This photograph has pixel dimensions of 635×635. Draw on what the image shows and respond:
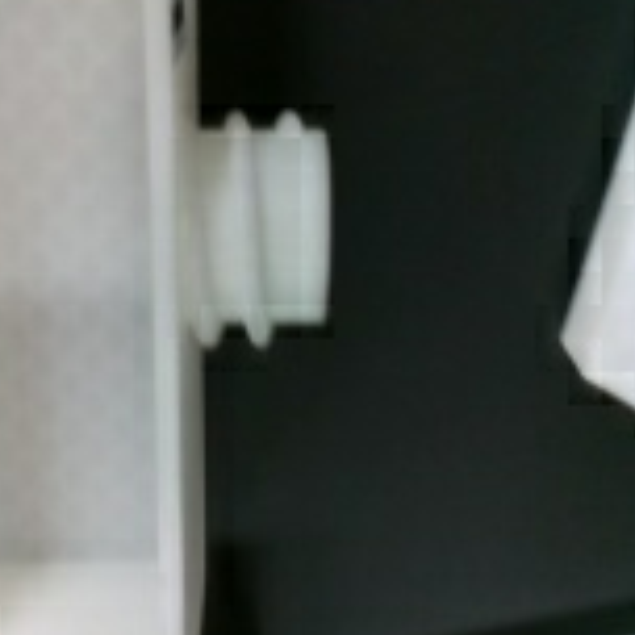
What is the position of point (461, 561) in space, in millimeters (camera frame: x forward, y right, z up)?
(173, 37, -35)

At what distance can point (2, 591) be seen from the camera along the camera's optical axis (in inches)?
6.07

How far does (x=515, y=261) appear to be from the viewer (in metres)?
0.157

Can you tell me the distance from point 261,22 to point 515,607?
0.107 meters

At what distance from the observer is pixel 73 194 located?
144 millimetres

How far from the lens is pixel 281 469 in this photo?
16.3 cm

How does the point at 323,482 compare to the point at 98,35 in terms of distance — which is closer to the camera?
the point at 98,35

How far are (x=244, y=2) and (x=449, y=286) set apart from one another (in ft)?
0.196

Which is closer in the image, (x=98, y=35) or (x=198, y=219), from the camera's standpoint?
(x=198, y=219)

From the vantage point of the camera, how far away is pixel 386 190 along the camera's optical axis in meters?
0.151

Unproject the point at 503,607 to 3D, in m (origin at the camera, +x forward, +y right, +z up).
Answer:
(0.176, 0.049, -0.043)

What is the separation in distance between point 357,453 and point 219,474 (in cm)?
3.4

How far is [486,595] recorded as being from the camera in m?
0.175

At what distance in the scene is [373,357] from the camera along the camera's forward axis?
159 mm

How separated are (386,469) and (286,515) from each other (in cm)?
2.6

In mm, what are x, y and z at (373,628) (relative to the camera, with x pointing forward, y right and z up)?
(175, 15, -46)

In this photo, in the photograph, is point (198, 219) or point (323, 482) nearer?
point (198, 219)

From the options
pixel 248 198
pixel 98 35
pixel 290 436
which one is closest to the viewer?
pixel 248 198

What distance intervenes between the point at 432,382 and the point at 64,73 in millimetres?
93

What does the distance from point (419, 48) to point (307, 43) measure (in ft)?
0.080

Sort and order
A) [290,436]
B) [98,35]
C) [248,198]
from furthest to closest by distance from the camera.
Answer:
[290,436]
[98,35]
[248,198]

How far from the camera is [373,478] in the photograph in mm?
166

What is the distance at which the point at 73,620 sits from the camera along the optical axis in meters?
0.148
